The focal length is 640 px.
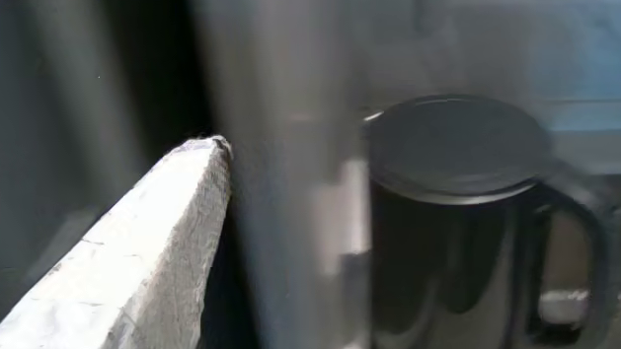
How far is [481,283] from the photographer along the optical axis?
39.7cm

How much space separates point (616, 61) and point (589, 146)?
11.3 cm

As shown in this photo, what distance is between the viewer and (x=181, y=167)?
0.118m

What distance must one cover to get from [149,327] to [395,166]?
303 mm

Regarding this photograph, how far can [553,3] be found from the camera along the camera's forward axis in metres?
0.735

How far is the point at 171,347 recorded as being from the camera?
0.100m

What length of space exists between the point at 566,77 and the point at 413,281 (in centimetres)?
50.0

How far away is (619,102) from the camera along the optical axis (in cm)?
79.6

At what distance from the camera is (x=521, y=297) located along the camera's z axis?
0.415m

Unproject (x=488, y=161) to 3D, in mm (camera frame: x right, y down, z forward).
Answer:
(109, -8, 381)

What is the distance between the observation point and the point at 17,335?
0.275 ft

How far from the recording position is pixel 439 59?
788 millimetres

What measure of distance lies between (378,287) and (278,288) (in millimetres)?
215

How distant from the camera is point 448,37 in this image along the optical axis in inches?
30.33

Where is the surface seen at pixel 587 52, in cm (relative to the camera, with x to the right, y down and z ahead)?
(34.9, -15.5, 76.7)

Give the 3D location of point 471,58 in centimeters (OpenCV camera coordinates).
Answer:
(20.2, -14.6, 78.3)
